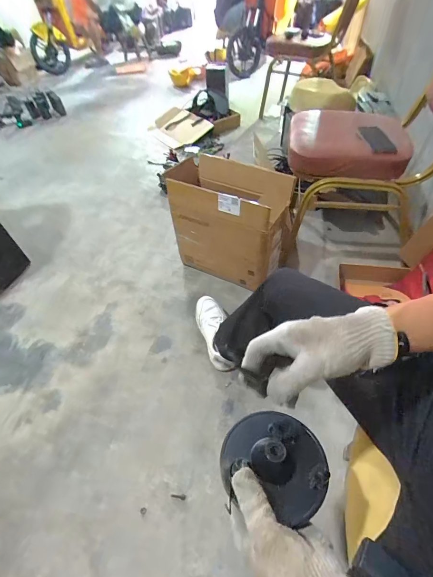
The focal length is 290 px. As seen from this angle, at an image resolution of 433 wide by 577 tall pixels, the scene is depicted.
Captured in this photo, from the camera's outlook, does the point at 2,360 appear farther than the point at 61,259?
No

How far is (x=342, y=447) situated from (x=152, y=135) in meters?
2.480

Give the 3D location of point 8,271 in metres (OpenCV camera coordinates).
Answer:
(-0.818, -0.066, 1.176)

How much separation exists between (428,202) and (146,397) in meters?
1.254

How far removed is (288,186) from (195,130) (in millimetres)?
1660

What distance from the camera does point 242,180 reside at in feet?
3.508

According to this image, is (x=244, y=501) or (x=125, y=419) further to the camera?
(x=125, y=419)

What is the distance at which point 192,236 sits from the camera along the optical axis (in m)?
1.114

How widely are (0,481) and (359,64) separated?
2759 millimetres

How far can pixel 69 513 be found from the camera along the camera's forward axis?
0.686 metres

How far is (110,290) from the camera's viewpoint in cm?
118.4

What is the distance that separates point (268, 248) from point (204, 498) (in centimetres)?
77.8

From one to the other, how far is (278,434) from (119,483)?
1.912 feet

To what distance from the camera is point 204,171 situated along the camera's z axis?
1115mm

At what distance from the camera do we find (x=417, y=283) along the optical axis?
1.085m

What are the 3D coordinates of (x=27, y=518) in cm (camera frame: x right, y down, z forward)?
(-43.8, 53.4, 68.1)

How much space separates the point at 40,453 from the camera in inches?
31.13

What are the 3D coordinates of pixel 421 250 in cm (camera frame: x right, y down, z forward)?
(74.0, -13.7, 103.3)

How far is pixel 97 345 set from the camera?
1.041 meters

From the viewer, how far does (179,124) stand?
239.7cm

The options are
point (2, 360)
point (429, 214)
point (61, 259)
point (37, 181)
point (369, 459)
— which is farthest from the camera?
point (37, 181)

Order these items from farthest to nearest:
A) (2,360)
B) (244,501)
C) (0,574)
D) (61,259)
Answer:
1. (61,259)
2. (2,360)
3. (0,574)
4. (244,501)
